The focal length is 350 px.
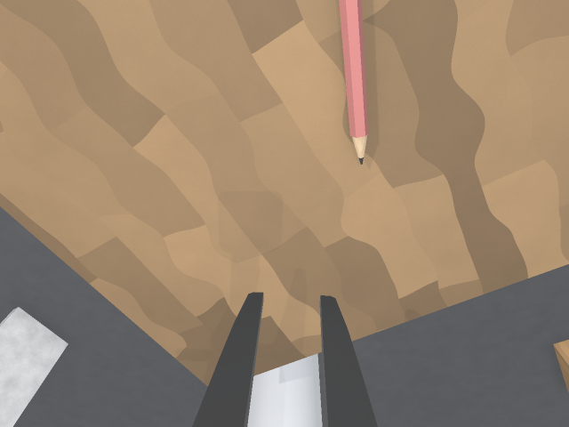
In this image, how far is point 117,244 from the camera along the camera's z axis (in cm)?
23.3

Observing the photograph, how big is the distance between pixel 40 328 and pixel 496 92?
65.92 inches

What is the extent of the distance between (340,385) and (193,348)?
213 millimetres

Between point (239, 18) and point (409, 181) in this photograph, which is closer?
point (239, 18)

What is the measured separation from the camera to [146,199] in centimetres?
21.5

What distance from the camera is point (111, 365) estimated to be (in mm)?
1505

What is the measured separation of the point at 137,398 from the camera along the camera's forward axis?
5.350 feet

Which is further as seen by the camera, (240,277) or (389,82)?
(240,277)

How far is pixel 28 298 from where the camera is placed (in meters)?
1.311

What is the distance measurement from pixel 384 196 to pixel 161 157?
0.133 m

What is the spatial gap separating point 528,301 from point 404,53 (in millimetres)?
1405

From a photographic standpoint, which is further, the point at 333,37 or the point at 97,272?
the point at 97,272

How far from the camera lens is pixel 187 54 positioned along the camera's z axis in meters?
0.172

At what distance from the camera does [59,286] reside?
127.3 centimetres

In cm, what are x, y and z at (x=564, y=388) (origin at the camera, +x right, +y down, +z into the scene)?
(120.1, 75.0, 149.7)

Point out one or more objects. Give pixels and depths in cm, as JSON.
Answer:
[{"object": "pencil", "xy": [355, 72], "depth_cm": 16.5}]

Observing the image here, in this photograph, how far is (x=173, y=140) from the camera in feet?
0.639

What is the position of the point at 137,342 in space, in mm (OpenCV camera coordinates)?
(-601, 529, 1424)
